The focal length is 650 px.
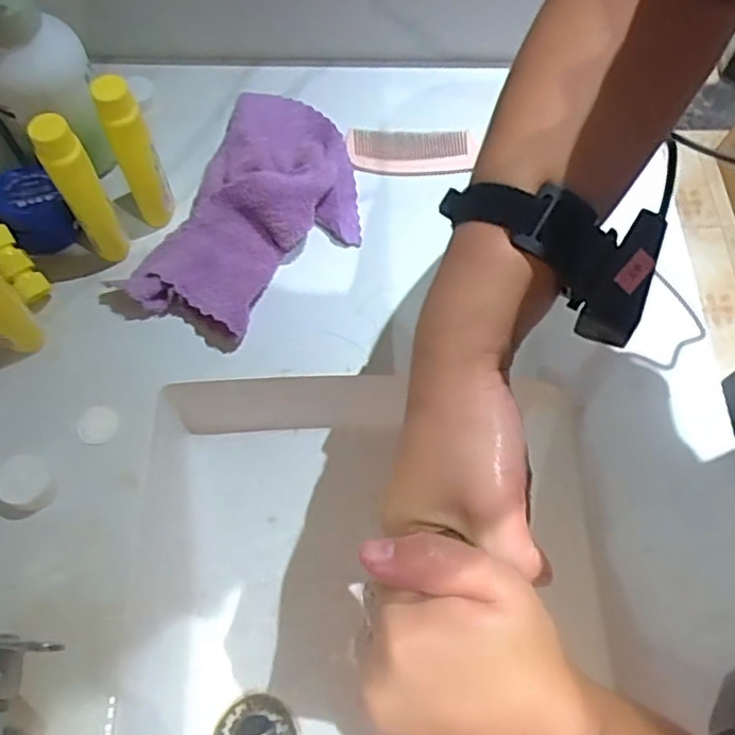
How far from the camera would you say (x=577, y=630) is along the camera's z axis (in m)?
0.437

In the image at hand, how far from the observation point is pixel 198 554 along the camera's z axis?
1.847 ft

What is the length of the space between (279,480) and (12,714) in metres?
0.248

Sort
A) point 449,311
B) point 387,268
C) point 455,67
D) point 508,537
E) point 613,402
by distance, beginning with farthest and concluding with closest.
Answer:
point 455,67
point 387,268
point 613,402
point 449,311
point 508,537

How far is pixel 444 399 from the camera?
1.096 feet

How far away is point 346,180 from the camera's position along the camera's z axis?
0.583 m

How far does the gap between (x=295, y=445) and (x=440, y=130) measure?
324 millimetres

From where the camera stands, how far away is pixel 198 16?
61.4 cm

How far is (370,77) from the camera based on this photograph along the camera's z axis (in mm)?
654

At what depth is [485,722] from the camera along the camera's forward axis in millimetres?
258

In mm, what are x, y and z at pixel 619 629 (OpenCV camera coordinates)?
(171, 177, 442)

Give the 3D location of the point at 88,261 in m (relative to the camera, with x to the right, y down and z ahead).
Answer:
(-0.234, -0.089, 0.548)

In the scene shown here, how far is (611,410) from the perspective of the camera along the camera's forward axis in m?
0.501

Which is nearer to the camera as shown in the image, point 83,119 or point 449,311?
point 449,311

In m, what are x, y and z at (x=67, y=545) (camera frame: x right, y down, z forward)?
(-0.208, 0.123, 0.452)

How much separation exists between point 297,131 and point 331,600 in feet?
1.385

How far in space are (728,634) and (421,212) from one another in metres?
0.400

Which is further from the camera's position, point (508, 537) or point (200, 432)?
point (200, 432)

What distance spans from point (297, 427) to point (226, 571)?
0.138m

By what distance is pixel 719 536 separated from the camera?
0.467 meters

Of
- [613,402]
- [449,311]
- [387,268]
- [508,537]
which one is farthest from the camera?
[387,268]

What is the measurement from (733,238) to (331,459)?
130.4 cm

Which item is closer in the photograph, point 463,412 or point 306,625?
point 463,412
